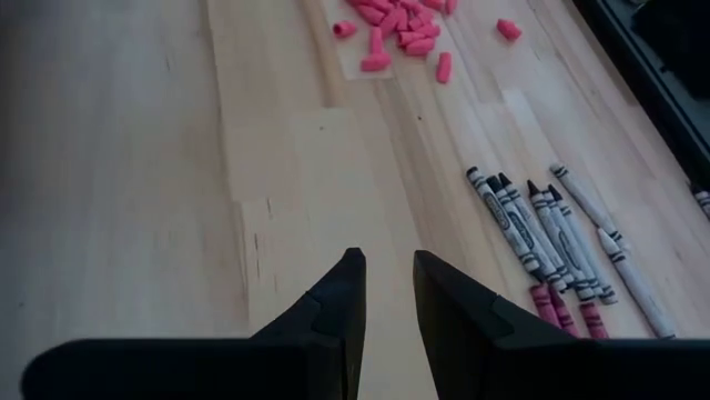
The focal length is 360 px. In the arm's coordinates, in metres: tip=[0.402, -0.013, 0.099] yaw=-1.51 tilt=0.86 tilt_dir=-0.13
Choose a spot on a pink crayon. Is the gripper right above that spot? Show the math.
Pink crayon: pixel (538, 290)
Going straight down, the gripper lands at: (337, 322)
Gap right in the picture: about 0.131 m
Gap up in the picture: about 0.023 m
Picture right, in the arm's axes = (cos(yaw), sin(yaw)) = (cos(-1.51), sin(-1.51)) = (0.061, -0.998)
Picture up, in the arm's axes = (-sin(yaw), cos(yaw)) = (0.998, 0.061)
Move = gap right * picture right + gap up * picture up = 0.131 * (0.061, -0.998) + 0.023 * (0.998, 0.061) = (0.031, -0.129) m
New position = tip + move = (0.402, -0.013) + (0.031, -0.129) = (0.433, -0.142) m
Length of the move = sqrt(0.031^2 + (-0.129)^2) = 0.133 m
Lined up (within 0.02 m)? 0.133 >= 0.02, so no
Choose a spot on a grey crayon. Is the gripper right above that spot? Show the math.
Grey crayon: pixel (607, 296)
Going straight down, the gripper lands at: (337, 322)
Gap right in the picture: about 0.184 m
Gap up in the picture: about 0.022 m
Picture right, in the arm's axes = (cos(yaw), sin(yaw)) = (cos(-1.51), sin(-1.51)) = (0.061, -0.998)
Picture up, in the arm's axes = (-sin(yaw), cos(yaw)) = (0.998, 0.061)
Move = gap right * picture right + gap up * picture up = 0.184 * (0.061, -0.998) + 0.022 * (0.998, 0.061) = (0.033, -0.182) m
New position = tip + move = (0.402, -0.013) + (0.033, -0.182) = (0.435, -0.195) m
Length of the move = sqrt(0.033^2 + (-0.182)^2) = 0.185 m
Lined up (within 0.02 m)? 0.185 >= 0.02, so no
